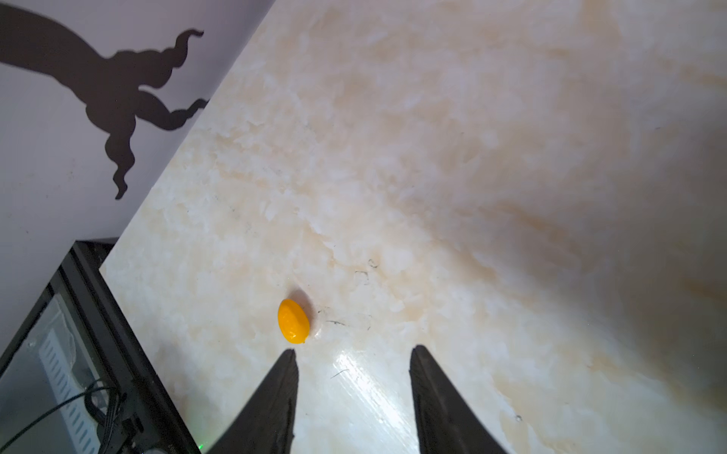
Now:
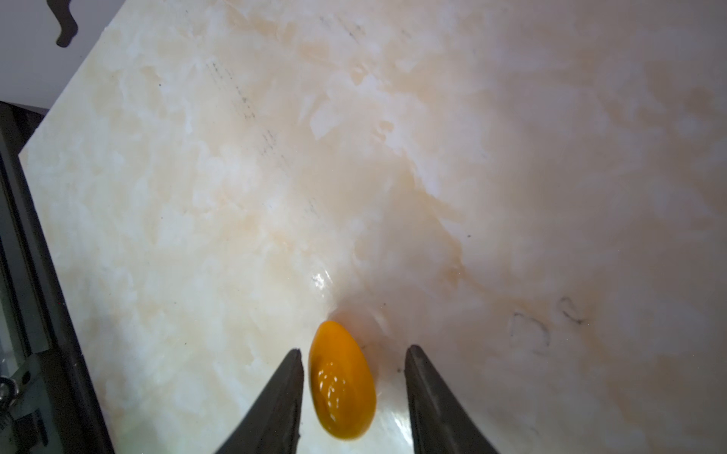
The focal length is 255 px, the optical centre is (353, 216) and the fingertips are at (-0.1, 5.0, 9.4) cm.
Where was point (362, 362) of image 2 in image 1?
[303, 313]
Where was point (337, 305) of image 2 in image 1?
[289, 292]
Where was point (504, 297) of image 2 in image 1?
[350, 266]
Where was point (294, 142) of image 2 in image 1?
[259, 224]
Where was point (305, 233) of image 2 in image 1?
[271, 264]
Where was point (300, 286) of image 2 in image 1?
[272, 289]
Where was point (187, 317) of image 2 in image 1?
[218, 326]
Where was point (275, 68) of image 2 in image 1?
[246, 193]
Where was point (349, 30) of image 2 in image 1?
[275, 172]
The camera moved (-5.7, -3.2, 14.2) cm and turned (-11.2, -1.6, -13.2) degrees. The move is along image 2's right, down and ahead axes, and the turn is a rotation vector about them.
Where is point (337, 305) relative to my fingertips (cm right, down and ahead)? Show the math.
In image 1: (289, 292)
Lens distortion: small
Without the rotation = (289, 292) rotated by (11.2, 1.6, 13.2) degrees = (289, 225)
Shift in y = 225 - 305 = -80 px
Pixels from centre = 225 - 216 = 9 px
Depth = (focal length * move down - pixels from centre * move ahead) / shift = (255 * (-3.2) - 9 * 14.2) / (-80) = (-816 - 127.8) / (-80) = -943.8 / (-80) = 11.8 cm
Right of the camera: about -0.8 cm
Down from the camera: about 3.9 cm
Offset = (right, down, depth) - fingertips = (-0.8, 3.9, 11.8) - (-0.1, 5.0, 9.4) = (-0.7, -1.1, 2.4) cm
Between the fingers? no
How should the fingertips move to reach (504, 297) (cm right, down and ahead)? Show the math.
In image 1: (350, 266)
Lens distortion: small
Without the rotation = (350, 266) rotated by (11.2, 1.6, 13.2) degrees = (352, 215)
Shift in x = 352 - 504 = -152 px
Pixels from centre = 352 - 353 = -1 px
Depth = (focal length * move right - pixels from centre * move ahead) / shift = (255 * (-5.7) - (-1) * 14.2) / (-152) = (-1453.5 - (-14.2)) / (-152) = -1439.3 / (-152) = 9.5 cm
Right of the camera: about 5.6 cm
Down from the camera: about 2.8 cm
Offset = (right, down, depth) - fingertips = (5.6, 2.8, 9.5) - (-0.1, 5.0, 9.4) = (5.7, -2.2, 0.1) cm
Between the fingers? no
